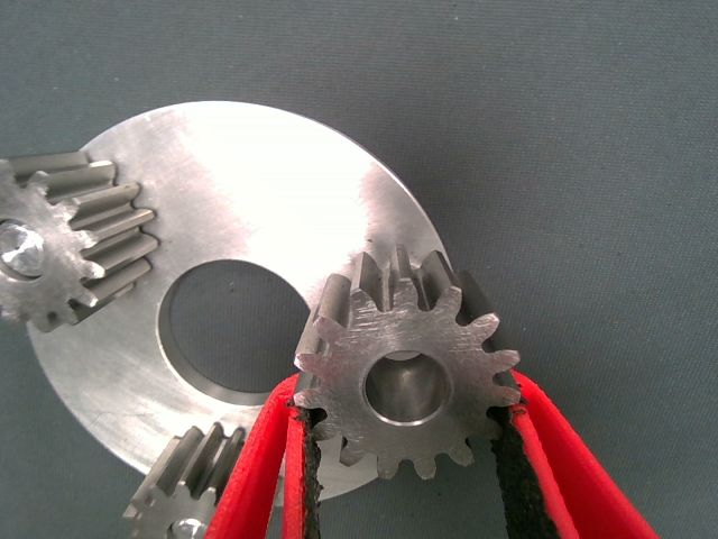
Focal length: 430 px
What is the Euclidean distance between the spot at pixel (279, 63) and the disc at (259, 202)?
About 38mm
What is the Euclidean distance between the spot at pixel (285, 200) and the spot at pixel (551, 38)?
About 81mm
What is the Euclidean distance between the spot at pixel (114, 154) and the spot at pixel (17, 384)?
About 96mm
